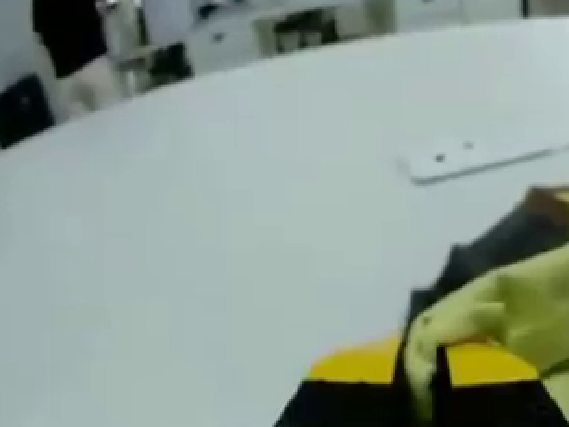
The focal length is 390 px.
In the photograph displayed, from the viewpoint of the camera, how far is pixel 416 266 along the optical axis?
0.23m

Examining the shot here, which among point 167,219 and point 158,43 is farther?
point 158,43

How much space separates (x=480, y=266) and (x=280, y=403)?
132 millimetres

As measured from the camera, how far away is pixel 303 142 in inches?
16.50

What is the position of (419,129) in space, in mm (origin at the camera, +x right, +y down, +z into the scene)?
(136, -86, 378)

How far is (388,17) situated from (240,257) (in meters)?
2.18

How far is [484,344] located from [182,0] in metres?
2.27

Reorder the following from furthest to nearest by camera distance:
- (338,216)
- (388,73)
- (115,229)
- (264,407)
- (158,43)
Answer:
(158,43) > (388,73) > (115,229) > (338,216) > (264,407)

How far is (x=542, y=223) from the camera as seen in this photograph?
0.21 metres

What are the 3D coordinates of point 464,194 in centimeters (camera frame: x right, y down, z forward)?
(13.4, -1.4, 27.2)

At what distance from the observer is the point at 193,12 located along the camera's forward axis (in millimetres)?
2043

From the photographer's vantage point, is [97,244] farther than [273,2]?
No

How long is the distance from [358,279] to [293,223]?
8.3 cm

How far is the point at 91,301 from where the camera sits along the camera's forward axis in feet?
0.96

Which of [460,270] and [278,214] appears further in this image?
[278,214]

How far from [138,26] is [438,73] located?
6.874 ft

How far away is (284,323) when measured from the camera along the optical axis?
22.5 cm

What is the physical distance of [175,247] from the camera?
32.1 cm

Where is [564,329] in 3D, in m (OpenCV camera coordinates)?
(0.091, 0.043, 0.106)

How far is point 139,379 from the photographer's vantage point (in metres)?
0.22

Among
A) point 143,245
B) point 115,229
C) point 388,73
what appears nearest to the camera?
point 143,245

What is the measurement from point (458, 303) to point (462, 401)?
49 millimetres

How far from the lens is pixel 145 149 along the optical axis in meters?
0.54
